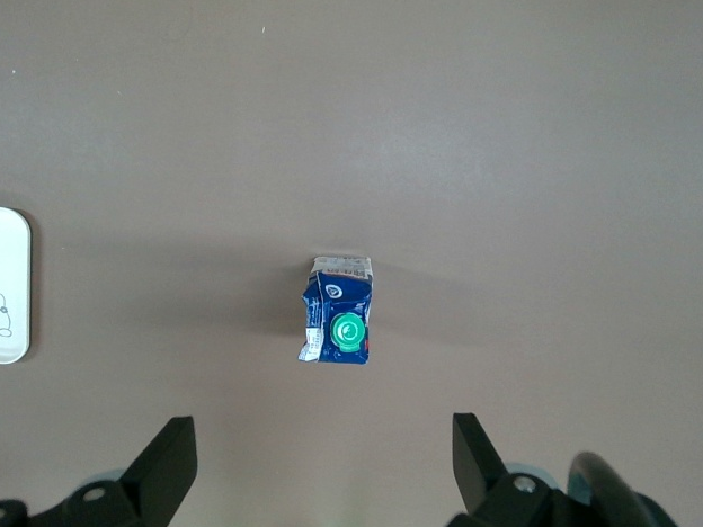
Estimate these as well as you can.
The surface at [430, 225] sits 59 centimeters from the camera.
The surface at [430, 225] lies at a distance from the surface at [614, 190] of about 25 centimeters.
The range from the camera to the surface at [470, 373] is 62 centimeters.
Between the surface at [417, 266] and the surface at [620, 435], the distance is 40 centimeters.
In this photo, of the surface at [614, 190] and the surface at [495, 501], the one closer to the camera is the surface at [495, 501].
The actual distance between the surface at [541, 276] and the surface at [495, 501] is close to 55 centimeters.
